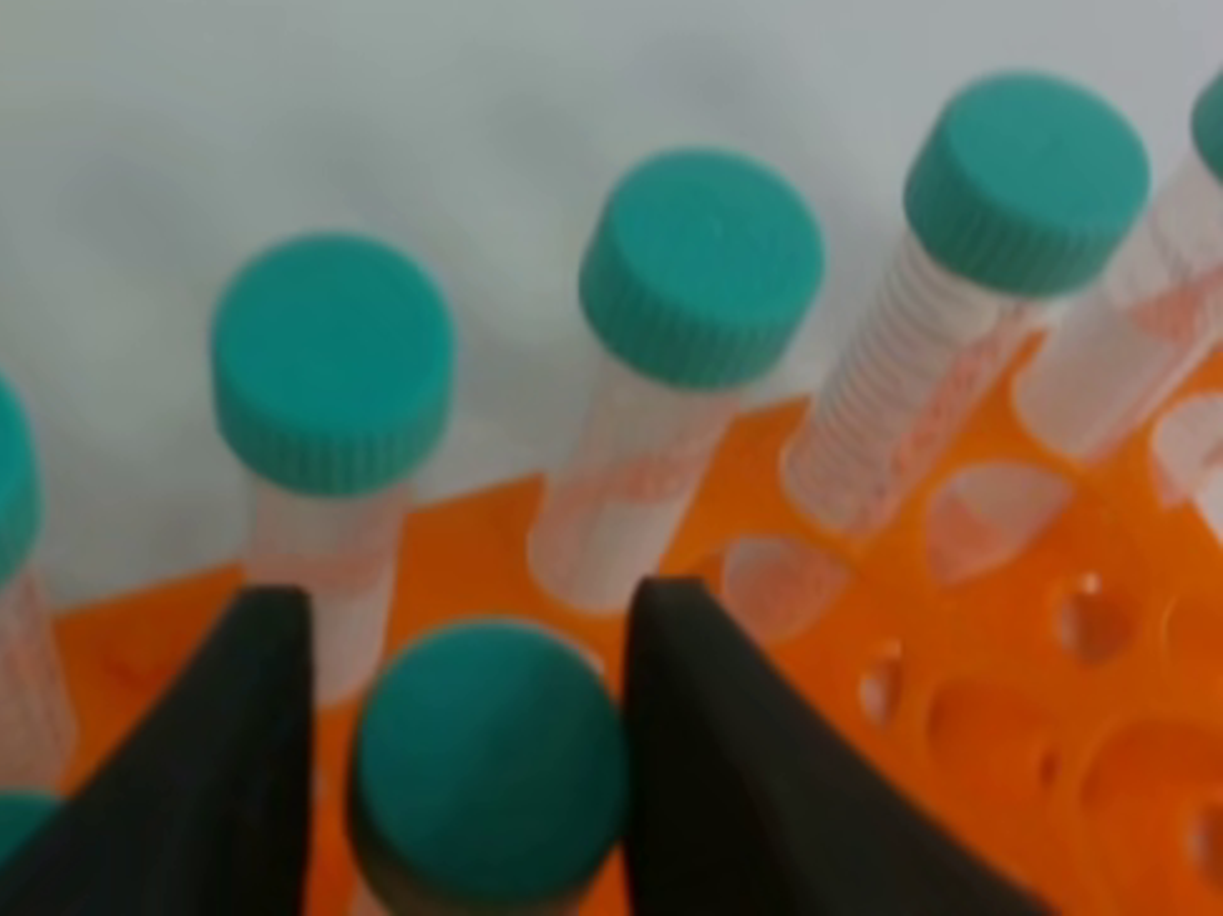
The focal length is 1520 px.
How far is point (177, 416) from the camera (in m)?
0.253
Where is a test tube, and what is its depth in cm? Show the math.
Position in the image: (489, 761)
Opposite edges: (351, 767), (627, 767)
Apparent span = 627 - 351 = 276 px
True span ~ 1.9 cm
Depth = focal length * true span / apparent span = 1520 * 1.9 / 276 = 10.5 cm
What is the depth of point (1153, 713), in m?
0.196
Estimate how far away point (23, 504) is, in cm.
11.1
